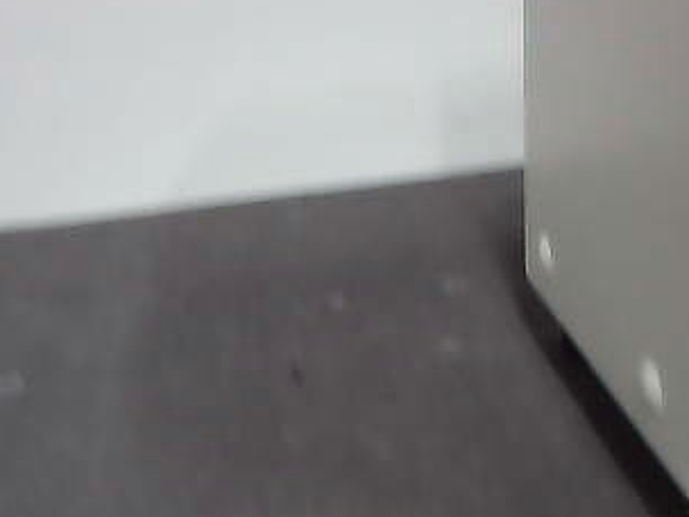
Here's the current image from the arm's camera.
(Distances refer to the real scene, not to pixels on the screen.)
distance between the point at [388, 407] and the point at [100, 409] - 13.7 centimeters.
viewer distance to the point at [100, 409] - 48.2 centimeters.
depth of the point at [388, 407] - 46.0 centimeters.
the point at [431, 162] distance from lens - 76.6 centimeters.
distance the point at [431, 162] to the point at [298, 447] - 37.5 centimeters.
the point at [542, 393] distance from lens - 45.8 centimeters.
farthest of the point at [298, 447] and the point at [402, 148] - The point at [402, 148].
